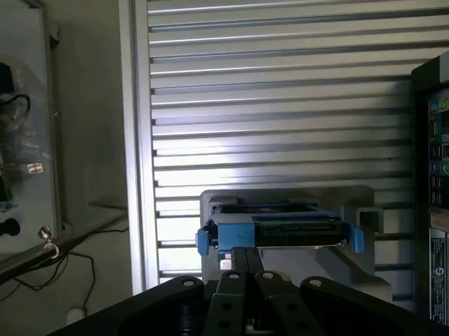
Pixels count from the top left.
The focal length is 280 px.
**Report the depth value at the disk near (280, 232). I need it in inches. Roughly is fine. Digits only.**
8

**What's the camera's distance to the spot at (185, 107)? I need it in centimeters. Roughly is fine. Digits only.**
35

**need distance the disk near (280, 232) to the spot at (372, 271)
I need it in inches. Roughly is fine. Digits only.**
9

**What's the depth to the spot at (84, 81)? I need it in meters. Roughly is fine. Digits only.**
1.20

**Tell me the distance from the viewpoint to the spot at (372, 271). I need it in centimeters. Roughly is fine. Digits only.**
34

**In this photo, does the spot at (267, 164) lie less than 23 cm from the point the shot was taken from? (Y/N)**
N.

